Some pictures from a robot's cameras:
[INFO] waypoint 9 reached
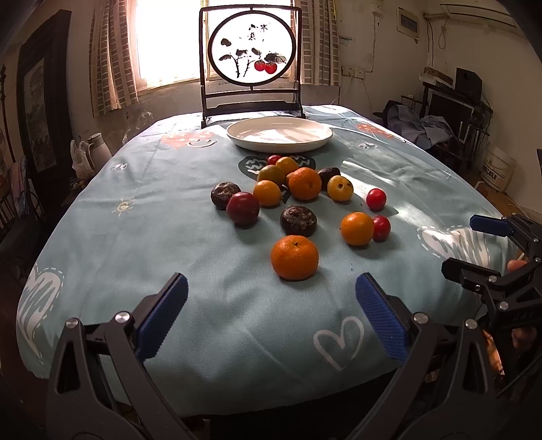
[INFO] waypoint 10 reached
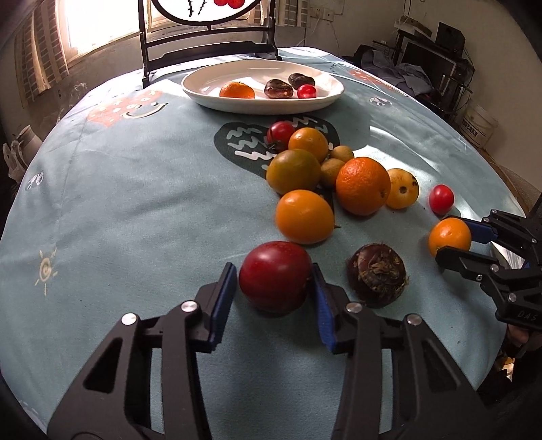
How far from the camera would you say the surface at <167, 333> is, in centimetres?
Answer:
The surface at <167, 333> has a depth from the camera of 5.9 centimeters.
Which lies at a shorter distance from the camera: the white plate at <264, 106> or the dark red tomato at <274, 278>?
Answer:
Between the white plate at <264, 106> and the dark red tomato at <274, 278>, the lens is nearest to the dark red tomato.
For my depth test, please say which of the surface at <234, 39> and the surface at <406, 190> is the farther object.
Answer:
Comparing how far the surface at <234, 39> and the surface at <406, 190> are from the camera, the farther is the surface at <234, 39>.
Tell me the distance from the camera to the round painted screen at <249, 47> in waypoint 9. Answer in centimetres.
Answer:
The depth at the round painted screen at <249, 47> in waypoint 9 is 54.2 centimeters.
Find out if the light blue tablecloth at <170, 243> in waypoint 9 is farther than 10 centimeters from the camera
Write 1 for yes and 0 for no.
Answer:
1
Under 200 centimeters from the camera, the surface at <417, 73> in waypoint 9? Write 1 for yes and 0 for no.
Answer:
1
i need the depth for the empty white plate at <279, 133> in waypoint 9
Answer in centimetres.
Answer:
Along the camera's viewing axis, the empty white plate at <279, 133> in waypoint 9 is 51.8 centimeters out.
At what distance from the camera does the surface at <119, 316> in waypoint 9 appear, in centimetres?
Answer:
The distance between the lens and the surface at <119, 316> in waypoint 9 is 6.2 centimeters.
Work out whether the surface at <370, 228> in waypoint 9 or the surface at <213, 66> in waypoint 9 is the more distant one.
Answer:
Between the surface at <370, 228> in waypoint 9 and the surface at <213, 66> in waypoint 9, the more distant from the lens is the surface at <213, 66> in waypoint 9.
